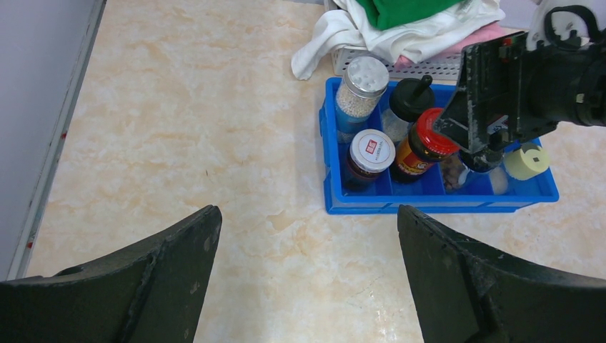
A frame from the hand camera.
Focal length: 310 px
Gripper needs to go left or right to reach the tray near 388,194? right
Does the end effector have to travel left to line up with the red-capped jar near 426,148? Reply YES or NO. NO
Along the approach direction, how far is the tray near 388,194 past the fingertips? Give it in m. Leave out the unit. 0.186
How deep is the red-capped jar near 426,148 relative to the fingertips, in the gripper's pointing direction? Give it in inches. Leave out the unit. 7.8
